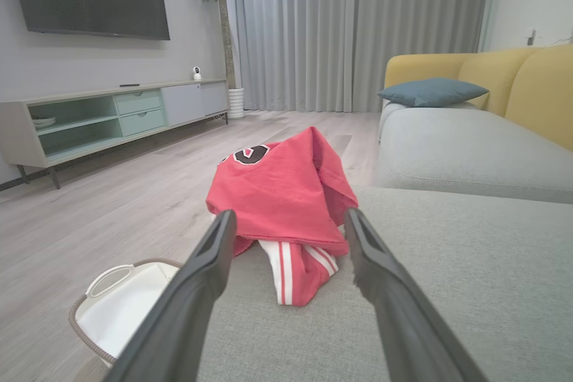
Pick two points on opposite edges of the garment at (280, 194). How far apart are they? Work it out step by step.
True span ~ 19.3 cm
Endpoints: (253, 147), (328, 278)
Span in the image = sqrt((328 - 253)**2 + (278 - 147)**2) = 151 px
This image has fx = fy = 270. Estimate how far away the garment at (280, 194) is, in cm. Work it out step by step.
Depth = focal length * true span / span in the image = 270 * 19.3 / 151 = 34.5 cm
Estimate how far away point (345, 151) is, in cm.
202.7
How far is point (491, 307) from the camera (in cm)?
25.2
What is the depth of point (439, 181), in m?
0.653
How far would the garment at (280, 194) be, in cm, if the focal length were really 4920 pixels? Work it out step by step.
Depth = focal length * true span / span in the image = 4920 * 19.3 / 151 = 628.8 cm
